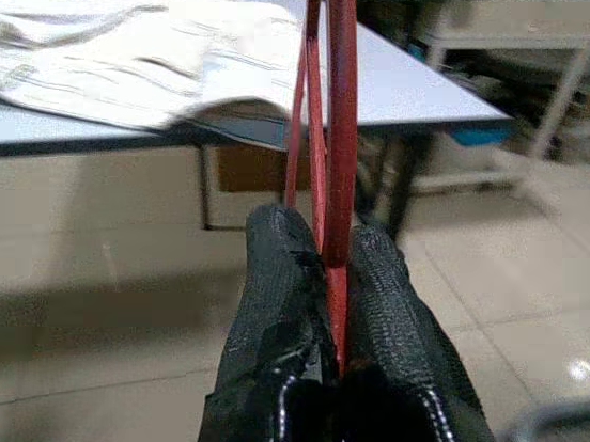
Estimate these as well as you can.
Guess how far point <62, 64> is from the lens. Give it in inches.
The camera is 16.0in from point <62, 64>.
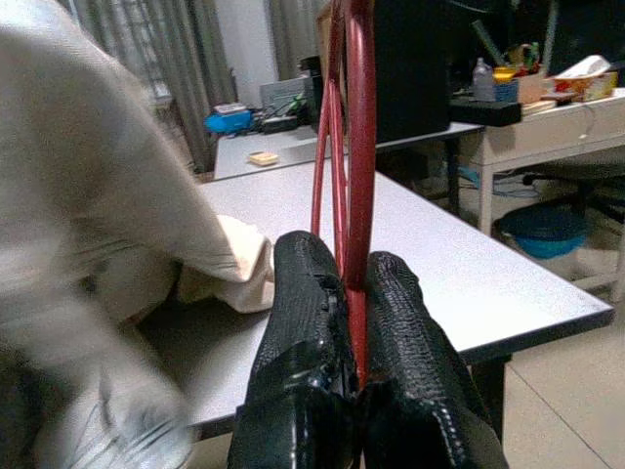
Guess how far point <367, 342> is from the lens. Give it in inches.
The camera is 2.7in from point <367, 342>.
